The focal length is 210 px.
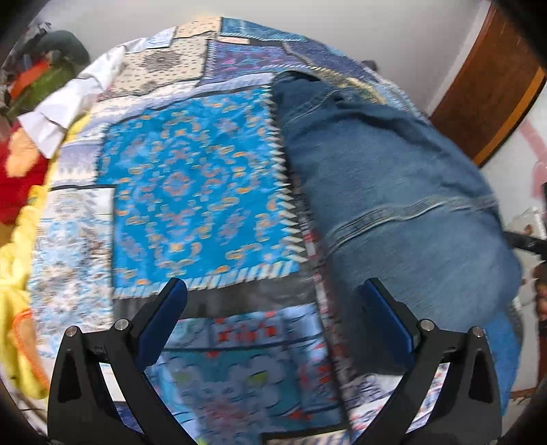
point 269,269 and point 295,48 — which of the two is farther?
point 295,48

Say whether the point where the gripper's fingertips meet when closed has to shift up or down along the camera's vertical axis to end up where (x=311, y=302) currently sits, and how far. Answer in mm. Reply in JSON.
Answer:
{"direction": "down", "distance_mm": 34}

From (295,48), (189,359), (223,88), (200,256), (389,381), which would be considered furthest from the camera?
(295,48)

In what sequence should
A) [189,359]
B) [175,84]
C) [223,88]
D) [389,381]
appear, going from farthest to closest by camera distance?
[175,84], [223,88], [189,359], [389,381]

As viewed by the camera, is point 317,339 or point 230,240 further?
point 230,240

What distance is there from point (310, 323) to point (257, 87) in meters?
0.298

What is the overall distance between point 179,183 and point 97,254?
0.138m

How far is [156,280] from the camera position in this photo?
0.651 feet

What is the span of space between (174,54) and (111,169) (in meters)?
0.361

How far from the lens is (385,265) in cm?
11.8

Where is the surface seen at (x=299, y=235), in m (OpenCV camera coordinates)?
(0.025, 0.014, 0.202)

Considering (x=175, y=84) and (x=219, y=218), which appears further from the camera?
(x=175, y=84)

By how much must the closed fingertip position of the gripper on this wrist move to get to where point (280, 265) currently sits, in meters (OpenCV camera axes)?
(0.006, 0.006, 0.058)

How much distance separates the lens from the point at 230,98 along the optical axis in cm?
25.6

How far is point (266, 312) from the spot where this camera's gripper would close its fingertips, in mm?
57

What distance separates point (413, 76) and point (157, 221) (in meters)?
2.173

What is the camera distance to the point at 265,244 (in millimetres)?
201

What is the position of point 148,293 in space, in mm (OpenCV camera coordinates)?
(-140, 81, 194)

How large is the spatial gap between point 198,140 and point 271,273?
7.48 inches

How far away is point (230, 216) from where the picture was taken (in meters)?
0.222

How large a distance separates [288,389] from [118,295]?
0.202 m

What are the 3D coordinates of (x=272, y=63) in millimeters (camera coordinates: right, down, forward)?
(-1, -295, 313)

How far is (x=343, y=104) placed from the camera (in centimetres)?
18.0

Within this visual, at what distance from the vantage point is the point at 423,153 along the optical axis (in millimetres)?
158

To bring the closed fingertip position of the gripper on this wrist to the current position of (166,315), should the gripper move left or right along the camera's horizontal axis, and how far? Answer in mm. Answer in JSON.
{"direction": "left", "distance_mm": 49}

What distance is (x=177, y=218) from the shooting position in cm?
22.6

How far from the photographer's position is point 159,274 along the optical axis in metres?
0.201
